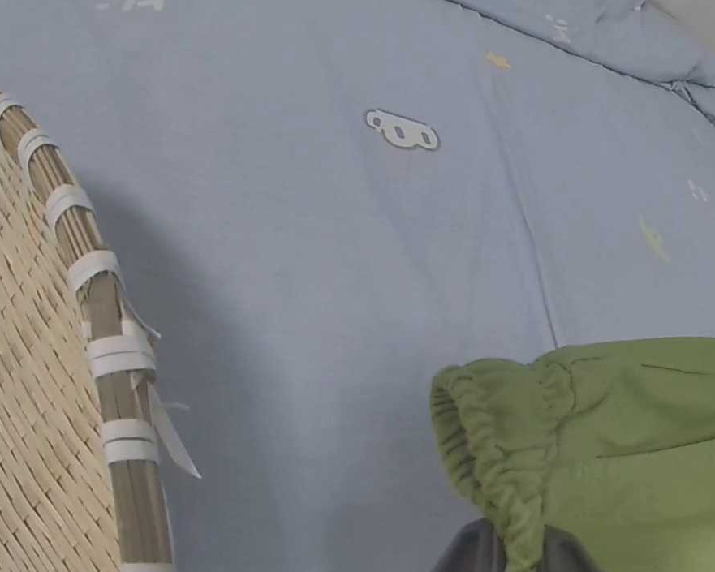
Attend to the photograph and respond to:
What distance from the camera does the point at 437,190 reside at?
0.255 m

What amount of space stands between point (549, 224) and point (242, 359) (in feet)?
0.700

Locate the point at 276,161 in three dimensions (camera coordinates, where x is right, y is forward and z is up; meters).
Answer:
(-0.046, 0.233, 0.066)

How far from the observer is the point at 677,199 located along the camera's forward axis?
0.363m

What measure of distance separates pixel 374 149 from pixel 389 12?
200 mm

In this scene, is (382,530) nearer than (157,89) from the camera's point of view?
Yes

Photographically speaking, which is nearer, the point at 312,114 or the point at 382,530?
the point at 382,530

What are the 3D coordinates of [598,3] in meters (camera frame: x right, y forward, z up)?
(0.322, 0.493, 0.440)

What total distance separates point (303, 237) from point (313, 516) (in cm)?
12.5

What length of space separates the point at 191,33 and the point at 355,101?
12.5 cm

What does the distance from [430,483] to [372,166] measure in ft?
0.580

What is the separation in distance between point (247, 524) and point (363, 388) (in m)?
0.071

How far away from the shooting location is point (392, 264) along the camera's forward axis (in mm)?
218

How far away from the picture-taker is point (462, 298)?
0.715ft

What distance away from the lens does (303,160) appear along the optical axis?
23.9cm

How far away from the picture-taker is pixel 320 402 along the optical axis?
173 mm

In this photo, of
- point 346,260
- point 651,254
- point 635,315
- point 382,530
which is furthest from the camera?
point 651,254

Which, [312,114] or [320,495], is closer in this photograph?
[320,495]

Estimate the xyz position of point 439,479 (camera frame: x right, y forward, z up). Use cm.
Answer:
(3.0, 16.6, -8.2)

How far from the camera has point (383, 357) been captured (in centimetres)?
19.0

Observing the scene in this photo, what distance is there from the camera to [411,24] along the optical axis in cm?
36.3

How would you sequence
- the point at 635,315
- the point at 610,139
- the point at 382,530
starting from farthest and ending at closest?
1. the point at 610,139
2. the point at 635,315
3. the point at 382,530

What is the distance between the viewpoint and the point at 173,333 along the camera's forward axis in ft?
0.571
